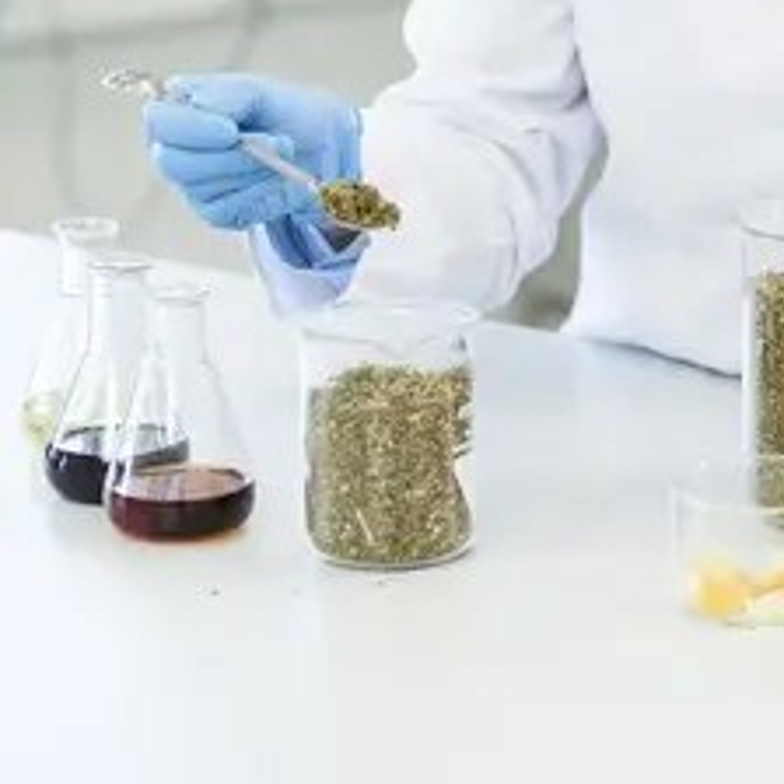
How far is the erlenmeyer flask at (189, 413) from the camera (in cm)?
200.7
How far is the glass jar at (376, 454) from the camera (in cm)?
195.3
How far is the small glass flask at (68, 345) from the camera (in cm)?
210.0
